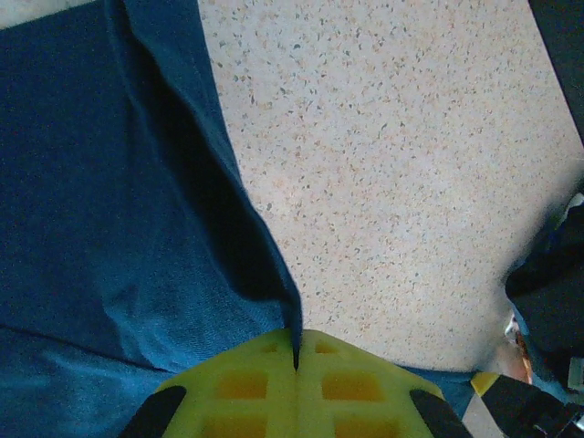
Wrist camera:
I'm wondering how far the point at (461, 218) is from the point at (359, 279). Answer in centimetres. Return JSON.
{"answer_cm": 12.9}
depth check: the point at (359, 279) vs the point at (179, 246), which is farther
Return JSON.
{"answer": "point at (359, 279)"}
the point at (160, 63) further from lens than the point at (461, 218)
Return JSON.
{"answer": false}
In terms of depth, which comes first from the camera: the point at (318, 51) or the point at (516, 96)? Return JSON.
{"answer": "point at (318, 51)"}
